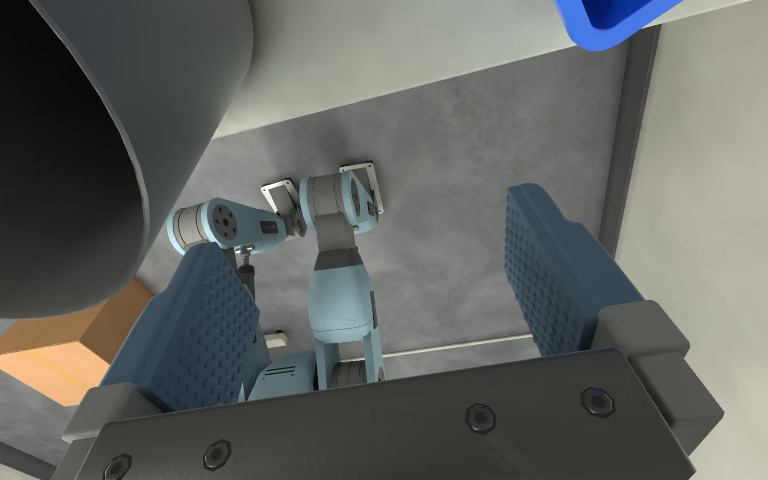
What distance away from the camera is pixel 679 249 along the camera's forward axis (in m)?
1.049

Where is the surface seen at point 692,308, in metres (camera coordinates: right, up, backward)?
(0.864, -0.192, -1.041)

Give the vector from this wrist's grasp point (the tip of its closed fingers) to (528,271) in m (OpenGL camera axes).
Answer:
(0.047, -0.003, 0.025)

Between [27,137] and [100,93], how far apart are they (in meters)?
0.282

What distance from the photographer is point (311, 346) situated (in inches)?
81.82

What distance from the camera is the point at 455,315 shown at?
189.7cm

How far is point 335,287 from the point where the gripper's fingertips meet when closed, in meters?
0.680

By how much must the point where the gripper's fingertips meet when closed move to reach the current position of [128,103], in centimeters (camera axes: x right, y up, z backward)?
(-10.7, 6.6, -3.2)

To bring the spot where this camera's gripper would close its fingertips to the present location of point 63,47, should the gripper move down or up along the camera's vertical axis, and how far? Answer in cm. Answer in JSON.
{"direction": "up", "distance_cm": 20.9}

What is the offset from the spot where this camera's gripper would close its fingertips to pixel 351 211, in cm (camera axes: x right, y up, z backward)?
(-6.8, 7.0, -70.0)

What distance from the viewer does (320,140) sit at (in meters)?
1.280

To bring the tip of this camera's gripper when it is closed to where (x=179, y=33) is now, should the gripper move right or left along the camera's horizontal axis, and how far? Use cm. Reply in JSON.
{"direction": "left", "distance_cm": 11.5}

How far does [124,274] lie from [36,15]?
33.4 cm

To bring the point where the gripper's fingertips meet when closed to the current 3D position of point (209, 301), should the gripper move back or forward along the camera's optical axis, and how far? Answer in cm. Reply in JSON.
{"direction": "back", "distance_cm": 1.9}

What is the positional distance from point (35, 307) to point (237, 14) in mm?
278

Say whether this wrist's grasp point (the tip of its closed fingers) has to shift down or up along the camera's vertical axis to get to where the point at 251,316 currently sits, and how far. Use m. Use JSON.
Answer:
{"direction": "down", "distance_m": 0.022}

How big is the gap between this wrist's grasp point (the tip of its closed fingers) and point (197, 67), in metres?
0.194

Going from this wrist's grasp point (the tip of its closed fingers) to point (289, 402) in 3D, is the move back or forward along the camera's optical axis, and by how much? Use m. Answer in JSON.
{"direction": "back", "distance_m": 0.065}

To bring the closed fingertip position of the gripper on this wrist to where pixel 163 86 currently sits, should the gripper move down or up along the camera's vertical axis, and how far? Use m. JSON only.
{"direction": "up", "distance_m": 0.086}

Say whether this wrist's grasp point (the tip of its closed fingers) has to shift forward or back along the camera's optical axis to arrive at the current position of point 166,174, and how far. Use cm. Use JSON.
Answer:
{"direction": "forward", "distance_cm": 7.0}
